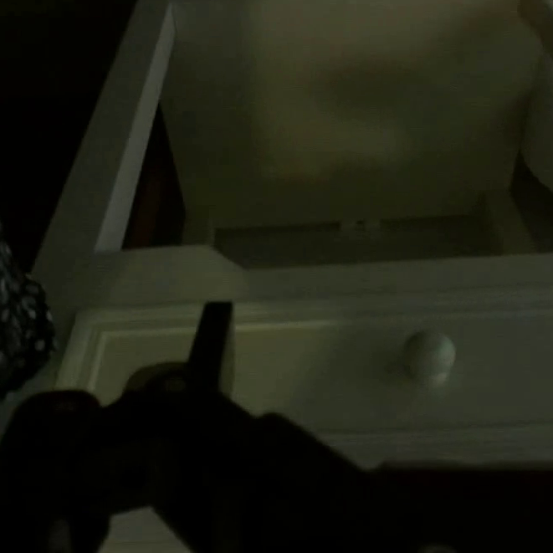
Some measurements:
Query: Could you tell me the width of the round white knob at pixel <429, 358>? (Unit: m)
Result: 0.021 m
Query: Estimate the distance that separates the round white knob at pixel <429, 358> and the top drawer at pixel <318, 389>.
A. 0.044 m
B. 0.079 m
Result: A
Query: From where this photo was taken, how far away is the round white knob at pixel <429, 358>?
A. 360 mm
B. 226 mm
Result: B
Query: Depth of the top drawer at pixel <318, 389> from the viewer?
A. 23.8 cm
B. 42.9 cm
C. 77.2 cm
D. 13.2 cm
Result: A
